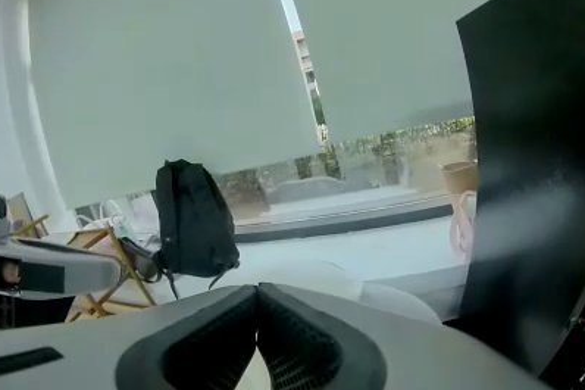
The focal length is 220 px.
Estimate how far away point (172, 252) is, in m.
0.870
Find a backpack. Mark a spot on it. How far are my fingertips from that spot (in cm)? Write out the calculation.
Where the fingertips would meet: at (248, 277), depth ≈ 10.7 cm
Backpack: at (196, 221), depth ≈ 86.6 cm
Forward = object depth − fingertip depth = 86.6 − 10.7 = 75.9 cm
Right of the fingertips ≈ -25.9 cm
Down from the fingertips ≈ 14.3 cm
Total distance = √(forward² + right² + down²) = √(75.9² + (-25.9)² + 14.3²) = 81.5 cm
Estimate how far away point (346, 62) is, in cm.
65.2
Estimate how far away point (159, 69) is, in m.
0.846
